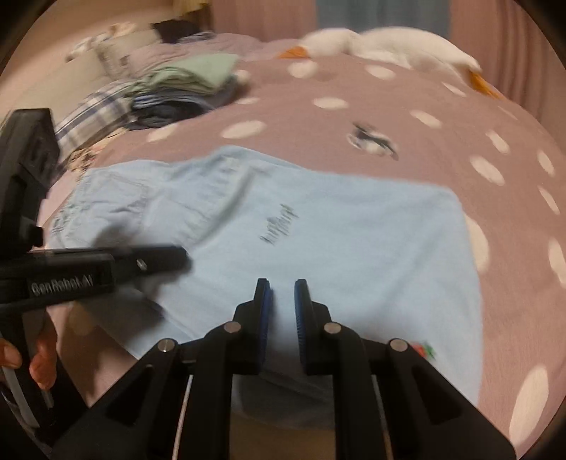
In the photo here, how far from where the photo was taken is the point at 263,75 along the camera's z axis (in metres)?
0.47

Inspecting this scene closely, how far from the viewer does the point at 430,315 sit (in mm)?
100

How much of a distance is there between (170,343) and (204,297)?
0.197 feet

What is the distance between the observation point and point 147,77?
319mm

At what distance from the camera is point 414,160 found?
0.756 ft

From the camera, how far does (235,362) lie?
6.6 cm

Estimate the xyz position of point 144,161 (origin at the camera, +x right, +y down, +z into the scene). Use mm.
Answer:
(-179, -90, 227)

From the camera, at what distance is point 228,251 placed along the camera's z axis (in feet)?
0.49

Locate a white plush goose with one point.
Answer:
[389,46]

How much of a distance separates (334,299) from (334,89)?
46.8 cm

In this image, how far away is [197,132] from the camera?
1.106ft

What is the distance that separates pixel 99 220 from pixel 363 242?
262 mm

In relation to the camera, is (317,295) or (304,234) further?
(304,234)

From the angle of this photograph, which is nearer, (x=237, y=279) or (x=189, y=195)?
(x=237, y=279)

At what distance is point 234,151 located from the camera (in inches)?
8.14

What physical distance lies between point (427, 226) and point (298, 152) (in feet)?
0.57

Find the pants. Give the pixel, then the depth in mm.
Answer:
[336,248], 142 mm

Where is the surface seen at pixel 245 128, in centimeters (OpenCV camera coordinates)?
(-6.2, -16.7, 31.9)

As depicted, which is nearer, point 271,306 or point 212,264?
point 271,306
